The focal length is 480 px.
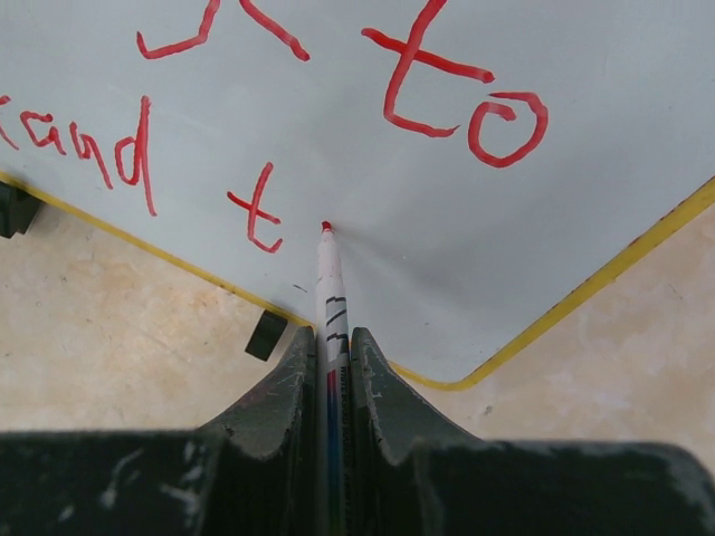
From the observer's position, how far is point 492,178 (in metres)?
0.150

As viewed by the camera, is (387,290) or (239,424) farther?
(387,290)

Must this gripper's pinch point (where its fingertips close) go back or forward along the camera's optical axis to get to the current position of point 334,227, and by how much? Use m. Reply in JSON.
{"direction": "forward", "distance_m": 0.039}

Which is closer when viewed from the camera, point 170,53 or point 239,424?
point 239,424

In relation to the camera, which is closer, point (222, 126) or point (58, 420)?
point (222, 126)

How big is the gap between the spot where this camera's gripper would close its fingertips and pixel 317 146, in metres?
0.065

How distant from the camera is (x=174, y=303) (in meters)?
0.264

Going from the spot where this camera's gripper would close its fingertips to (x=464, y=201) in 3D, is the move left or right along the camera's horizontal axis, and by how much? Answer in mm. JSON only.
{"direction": "right", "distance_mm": 41}

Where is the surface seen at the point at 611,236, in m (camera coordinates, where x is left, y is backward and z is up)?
(-0.079, -0.150, 0.010)

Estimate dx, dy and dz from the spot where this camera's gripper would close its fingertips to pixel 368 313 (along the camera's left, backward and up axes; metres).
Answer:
(-0.010, -0.072, 0.001)

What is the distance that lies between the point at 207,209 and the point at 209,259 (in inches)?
1.35

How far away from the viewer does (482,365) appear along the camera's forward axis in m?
0.220

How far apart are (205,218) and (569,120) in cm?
14.8

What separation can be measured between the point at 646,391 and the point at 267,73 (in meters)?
0.266

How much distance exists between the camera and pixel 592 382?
0.901 ft

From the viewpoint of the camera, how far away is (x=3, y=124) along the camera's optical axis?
209 millimetres

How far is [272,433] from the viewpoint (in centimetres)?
6.9

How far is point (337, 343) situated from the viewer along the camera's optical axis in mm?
123

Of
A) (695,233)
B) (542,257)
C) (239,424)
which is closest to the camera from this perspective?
(239,424)

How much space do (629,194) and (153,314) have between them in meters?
0.232

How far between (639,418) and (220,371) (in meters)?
0.239

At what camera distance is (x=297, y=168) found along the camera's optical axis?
0.569 feet

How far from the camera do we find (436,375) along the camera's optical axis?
24.0 cm

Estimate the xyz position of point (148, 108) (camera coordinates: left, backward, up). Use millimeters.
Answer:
(77, -177, 59)

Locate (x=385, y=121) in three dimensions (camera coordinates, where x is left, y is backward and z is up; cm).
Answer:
(-0.9, -14.9, 4.5)

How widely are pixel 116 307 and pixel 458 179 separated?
20.3cm

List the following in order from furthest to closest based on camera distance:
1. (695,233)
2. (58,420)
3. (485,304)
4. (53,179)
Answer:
(695,233) > (58,420) > (53,179) > (485,304)
